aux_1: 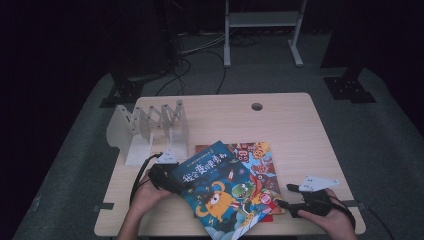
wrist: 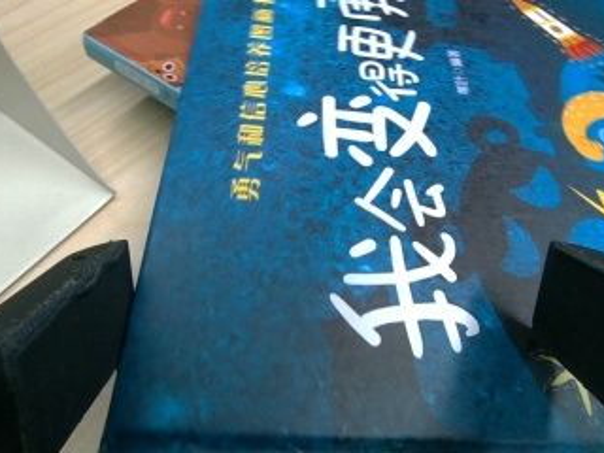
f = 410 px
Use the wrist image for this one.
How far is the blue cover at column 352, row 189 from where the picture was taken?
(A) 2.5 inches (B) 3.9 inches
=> B
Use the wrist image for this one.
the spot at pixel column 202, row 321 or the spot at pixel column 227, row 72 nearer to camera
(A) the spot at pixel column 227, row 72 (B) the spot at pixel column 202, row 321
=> B
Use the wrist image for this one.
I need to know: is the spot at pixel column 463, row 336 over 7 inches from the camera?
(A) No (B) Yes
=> A
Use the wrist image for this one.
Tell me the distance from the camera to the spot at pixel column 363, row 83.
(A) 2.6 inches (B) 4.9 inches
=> B
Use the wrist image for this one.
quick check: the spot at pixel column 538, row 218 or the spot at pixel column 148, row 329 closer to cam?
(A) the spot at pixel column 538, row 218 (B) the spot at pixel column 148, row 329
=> B
